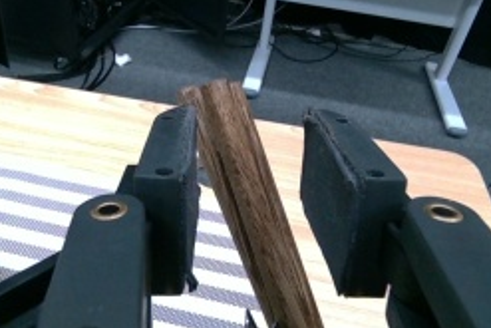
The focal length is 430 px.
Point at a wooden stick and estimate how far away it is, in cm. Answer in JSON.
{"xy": [233, 154], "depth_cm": 9.4}
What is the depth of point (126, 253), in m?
0.061
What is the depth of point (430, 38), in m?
1.944
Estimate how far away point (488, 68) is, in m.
1.887
